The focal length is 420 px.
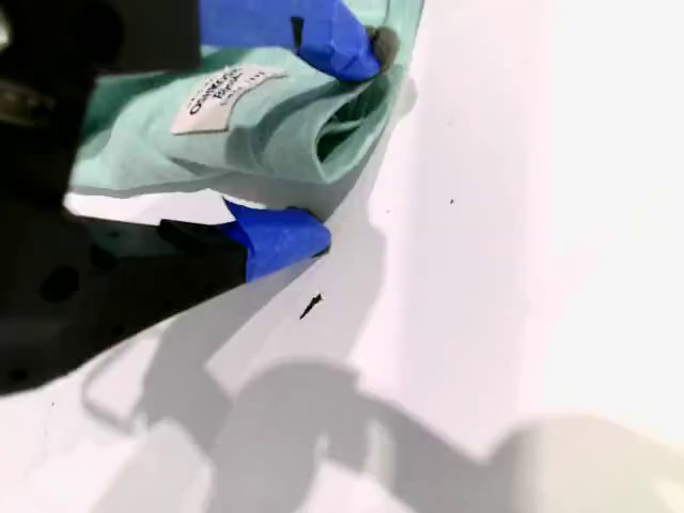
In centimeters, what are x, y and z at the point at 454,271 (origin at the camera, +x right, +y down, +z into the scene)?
(1.9, 0.2, 7.4)

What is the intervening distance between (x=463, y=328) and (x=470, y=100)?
42 millimetres

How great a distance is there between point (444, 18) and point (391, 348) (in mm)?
66

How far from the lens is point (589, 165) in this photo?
6.6 centimetres

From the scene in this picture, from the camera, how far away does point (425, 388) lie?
0.073 metres

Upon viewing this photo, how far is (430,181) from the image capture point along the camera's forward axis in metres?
0.079

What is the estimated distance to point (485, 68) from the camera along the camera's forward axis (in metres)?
0.077

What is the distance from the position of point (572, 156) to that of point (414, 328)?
0.127ft

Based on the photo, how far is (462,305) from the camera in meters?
0.073

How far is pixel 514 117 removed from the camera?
73mm

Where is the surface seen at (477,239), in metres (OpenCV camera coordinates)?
(0.023, -0.004, 0.073)

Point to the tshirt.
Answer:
(266, 129)

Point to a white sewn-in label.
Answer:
[219, 95]

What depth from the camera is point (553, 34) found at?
72 mm

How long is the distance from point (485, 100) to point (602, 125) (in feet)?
0.065

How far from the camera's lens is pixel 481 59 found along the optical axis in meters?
0.078
